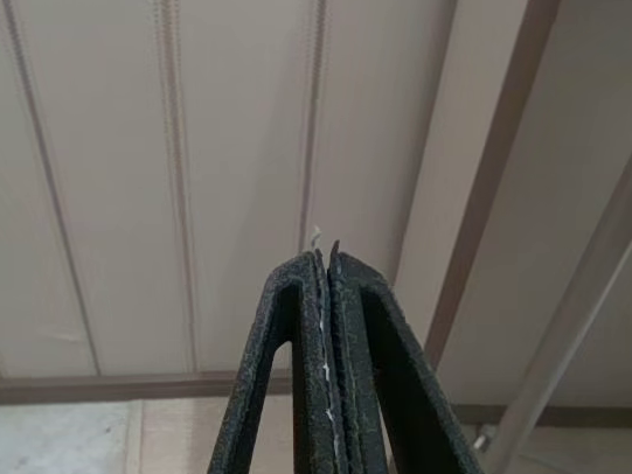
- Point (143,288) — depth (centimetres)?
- 81.7 cm.
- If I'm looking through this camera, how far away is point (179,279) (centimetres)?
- 80.8 cm.
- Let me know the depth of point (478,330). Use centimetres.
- 84.6 cm.
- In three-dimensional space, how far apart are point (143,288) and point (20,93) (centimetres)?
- 26.8 cm.
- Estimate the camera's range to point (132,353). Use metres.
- 0.899 m.
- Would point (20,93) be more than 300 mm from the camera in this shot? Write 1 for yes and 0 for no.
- 1
